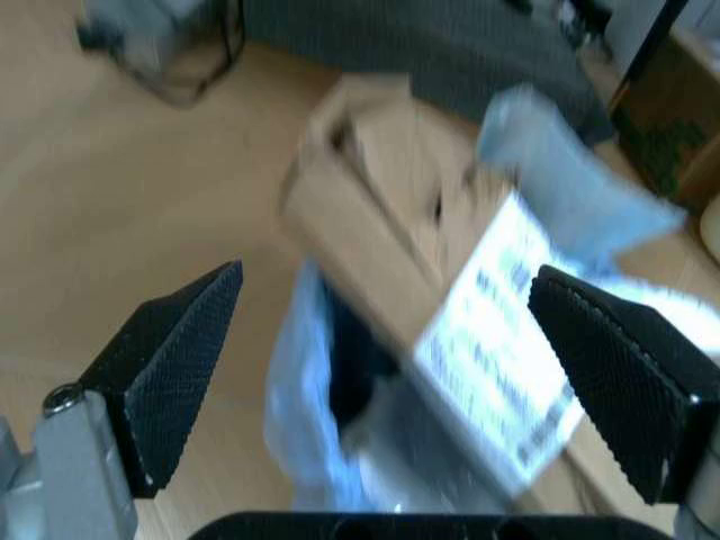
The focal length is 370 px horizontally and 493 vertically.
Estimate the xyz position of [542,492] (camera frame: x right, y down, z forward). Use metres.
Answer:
(0.086, 0.076, 0.169)

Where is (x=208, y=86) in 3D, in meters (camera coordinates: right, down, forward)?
(-0.262, -0.248, 0.644)

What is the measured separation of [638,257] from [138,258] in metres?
0.84

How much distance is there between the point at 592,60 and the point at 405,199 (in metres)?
1.23

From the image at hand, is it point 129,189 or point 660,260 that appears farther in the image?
point 660,260

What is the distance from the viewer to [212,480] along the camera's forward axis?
361mm

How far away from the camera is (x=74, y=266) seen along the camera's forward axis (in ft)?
1.41

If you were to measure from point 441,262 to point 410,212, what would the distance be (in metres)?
0.02

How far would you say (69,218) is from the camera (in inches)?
17.97

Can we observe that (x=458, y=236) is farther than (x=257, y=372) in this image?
No

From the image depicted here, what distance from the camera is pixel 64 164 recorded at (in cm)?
49.2

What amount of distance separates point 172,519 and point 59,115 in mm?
475

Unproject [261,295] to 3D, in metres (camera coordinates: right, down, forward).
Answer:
(-0.125, 0.022, 0.480)

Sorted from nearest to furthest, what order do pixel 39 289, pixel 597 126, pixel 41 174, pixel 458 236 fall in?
1. pixel 458 236
2. pixel 39 289
3. pixel 41 174
4. pixel 597 126

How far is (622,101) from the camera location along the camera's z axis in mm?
952

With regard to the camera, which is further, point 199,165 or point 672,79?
point 672,79

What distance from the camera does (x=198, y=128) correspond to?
1.944 ft

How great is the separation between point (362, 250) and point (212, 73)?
627mm

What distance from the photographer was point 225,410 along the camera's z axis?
40.0 cm

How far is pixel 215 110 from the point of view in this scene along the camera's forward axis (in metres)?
0.62

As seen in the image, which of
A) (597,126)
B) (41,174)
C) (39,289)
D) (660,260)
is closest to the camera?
(39,289)

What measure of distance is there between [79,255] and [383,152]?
1.449 ft

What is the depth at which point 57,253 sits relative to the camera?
1.413 feet
